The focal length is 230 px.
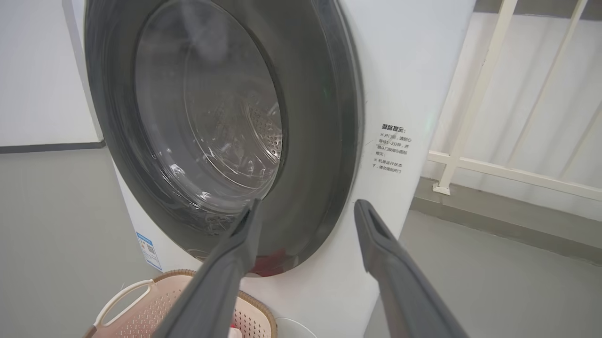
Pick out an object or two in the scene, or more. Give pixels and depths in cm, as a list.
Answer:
- door (310, 141): 23.2 cm

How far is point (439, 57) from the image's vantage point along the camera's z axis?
186mm

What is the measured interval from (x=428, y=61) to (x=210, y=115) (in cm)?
31.1

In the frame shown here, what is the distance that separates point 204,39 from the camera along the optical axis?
0.30m

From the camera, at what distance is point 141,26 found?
12.06 inches

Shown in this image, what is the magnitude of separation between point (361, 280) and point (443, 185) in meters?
0.94

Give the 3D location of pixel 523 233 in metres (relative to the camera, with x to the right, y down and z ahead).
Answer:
(0.870, 0.179, 0.862)

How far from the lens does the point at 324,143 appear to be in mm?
223

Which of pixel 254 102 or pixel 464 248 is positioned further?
pixel 464 248

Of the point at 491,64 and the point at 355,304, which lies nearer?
the point at 355,304

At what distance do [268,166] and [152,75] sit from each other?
0.24m

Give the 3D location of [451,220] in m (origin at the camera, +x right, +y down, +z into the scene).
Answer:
(0.648, 0.143, 0.972)

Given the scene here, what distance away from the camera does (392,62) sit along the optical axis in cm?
20.2

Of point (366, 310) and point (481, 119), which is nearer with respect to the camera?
point (366, 310)

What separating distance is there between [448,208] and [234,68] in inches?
39.46

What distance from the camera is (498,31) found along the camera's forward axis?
76.4 cm

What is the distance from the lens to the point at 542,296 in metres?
0.65

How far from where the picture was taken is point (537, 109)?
0.85m
